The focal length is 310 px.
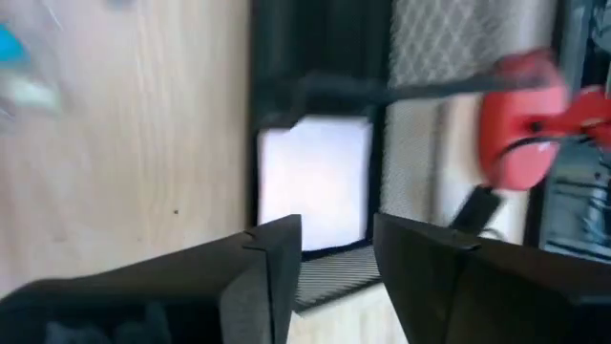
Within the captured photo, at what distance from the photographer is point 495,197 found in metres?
0.264

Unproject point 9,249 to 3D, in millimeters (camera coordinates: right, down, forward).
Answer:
(-119, 30, 122)

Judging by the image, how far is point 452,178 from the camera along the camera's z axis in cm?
31.6

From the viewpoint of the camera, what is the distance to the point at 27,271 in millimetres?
126

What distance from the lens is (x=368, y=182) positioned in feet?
0.782

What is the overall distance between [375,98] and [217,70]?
0.117 meters

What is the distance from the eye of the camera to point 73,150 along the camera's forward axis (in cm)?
12.9

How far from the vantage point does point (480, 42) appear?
30.7cm

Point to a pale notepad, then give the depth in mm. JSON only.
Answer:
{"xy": [315, 182], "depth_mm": 207}

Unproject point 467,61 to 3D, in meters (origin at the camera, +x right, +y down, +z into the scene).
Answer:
(0.155, -0.108, 0.297)

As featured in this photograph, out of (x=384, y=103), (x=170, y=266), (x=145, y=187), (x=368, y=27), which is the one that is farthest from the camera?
(x=384, y=103)

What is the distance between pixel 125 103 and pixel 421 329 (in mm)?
144

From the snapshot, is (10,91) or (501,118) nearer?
(10,91)

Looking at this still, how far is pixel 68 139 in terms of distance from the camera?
0.128 meters

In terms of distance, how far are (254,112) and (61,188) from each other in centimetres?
9.6

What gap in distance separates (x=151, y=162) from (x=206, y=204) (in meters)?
0.036

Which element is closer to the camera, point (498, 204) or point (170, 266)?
point (170, 266)

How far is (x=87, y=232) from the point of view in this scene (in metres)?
0.137
